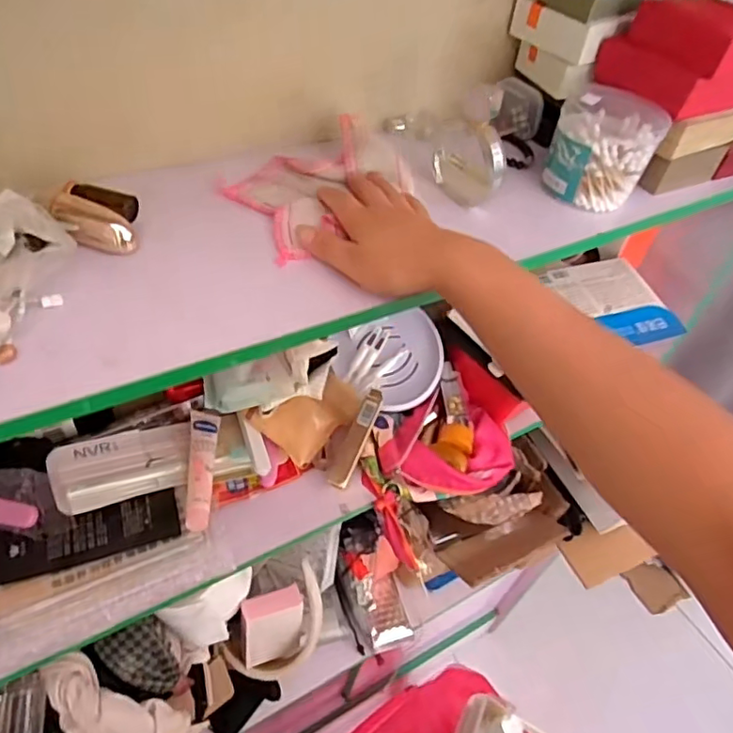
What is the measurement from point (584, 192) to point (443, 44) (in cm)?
20.6

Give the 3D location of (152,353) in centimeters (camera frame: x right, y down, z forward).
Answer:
(-13.2, -0.8, 34.0)

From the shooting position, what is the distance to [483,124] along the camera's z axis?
1.436ft

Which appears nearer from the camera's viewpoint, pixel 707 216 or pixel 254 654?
pixel 707 216

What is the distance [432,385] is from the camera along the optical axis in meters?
0.673

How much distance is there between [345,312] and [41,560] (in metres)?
0.361

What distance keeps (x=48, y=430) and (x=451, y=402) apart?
44.6cm

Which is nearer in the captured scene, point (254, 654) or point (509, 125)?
point (509, 125)

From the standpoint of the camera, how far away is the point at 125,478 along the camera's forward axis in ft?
1.770

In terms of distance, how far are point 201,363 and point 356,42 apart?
340mm

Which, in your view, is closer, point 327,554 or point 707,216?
point 707,216

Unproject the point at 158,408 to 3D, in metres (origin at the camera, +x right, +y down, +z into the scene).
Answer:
(-0.232, 0.046, 0.615)

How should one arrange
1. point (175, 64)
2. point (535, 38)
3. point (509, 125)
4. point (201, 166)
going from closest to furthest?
point (175, 64)
point (201, 166)
point (509, 125)
point (535, 38)

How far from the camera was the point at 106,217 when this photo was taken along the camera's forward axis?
14.96 inches

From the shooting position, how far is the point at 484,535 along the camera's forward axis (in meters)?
0.744

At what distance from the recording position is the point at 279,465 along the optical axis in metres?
0.620

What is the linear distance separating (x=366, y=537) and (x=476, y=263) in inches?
19.44

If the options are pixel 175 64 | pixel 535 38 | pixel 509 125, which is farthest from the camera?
pixel 535 38

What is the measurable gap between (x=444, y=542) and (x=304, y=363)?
12.07 inches

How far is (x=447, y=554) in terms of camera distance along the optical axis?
2.449 feet

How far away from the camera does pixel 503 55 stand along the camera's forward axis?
1.902 feet

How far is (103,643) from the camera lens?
0.603m

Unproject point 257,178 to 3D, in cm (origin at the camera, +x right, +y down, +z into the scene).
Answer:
(-9.4, -16.2, 46.8)
